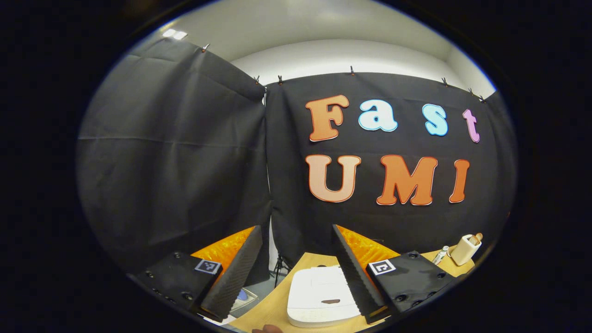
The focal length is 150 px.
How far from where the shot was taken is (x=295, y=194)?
1021 millimetres

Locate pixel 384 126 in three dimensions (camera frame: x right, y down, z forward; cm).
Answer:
(51.3, -27.6, 71.3)

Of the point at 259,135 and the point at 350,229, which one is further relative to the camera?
the point at 259,135

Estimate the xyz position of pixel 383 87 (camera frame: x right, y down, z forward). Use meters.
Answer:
(0.564, -0.587, 0.691)

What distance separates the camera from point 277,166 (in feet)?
3.360

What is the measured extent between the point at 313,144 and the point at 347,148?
0.716ft

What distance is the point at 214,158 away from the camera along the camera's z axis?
2.069ft

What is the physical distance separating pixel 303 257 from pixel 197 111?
1.071 meters

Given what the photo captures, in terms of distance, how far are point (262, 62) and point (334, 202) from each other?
1532mm

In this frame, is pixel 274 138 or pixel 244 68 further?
pixel 244 68

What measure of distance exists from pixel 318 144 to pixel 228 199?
0.641 metres

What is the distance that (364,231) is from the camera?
768 mm

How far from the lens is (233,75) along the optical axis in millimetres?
662

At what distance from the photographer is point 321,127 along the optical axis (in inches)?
34.75

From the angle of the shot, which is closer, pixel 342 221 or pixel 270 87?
pixel 342 221

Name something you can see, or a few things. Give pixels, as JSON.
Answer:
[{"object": "closed white rounded rice cooker", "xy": [319, 296]}, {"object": "pale wooden table", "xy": [268, 310]}]

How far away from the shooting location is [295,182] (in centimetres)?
101.5

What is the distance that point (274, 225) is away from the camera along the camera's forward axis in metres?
1.054
